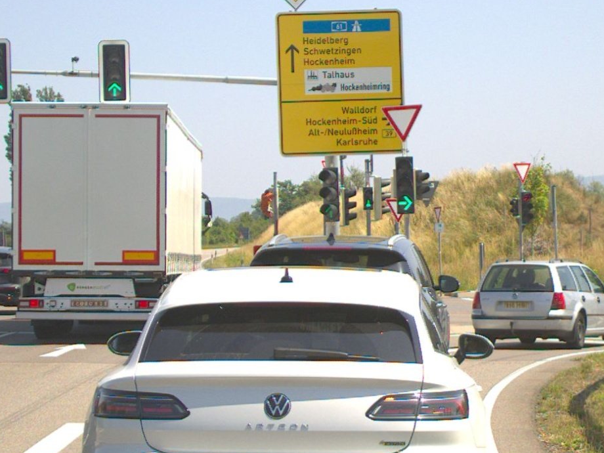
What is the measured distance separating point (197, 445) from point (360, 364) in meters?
0.76

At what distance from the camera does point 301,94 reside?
4741cm

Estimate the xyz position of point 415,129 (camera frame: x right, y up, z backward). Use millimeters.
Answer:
(2273, 1933, -45030)

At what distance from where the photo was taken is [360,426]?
9274 mm

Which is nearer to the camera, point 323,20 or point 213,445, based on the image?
point 213,445

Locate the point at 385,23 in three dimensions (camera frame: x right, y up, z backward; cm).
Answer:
(175, 424, -4745)

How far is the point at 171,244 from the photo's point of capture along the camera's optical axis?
36800 mm

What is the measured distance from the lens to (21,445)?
1758 centimetres

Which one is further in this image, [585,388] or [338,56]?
[338,56]

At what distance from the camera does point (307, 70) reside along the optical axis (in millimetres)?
47447

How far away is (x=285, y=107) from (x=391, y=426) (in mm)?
38228

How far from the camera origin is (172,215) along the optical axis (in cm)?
3677

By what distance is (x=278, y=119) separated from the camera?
4741 cm

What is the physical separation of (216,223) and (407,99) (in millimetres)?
10801

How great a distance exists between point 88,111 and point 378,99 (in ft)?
38.1

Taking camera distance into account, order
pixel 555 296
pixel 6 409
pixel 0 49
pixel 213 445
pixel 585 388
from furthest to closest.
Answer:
pixel 0 49 > pixel 555 296 > pixel 585 388 > pixel 6 409 > pixel 213 445

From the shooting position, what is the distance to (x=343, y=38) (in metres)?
47.4

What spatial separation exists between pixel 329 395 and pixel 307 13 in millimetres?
38514

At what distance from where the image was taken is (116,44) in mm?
47196

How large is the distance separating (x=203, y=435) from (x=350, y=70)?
1513 inches

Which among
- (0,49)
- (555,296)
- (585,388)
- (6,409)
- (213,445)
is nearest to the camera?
(213,445)

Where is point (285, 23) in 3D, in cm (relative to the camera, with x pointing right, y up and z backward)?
(-34, 423, -4738)

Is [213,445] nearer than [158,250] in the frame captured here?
Yes
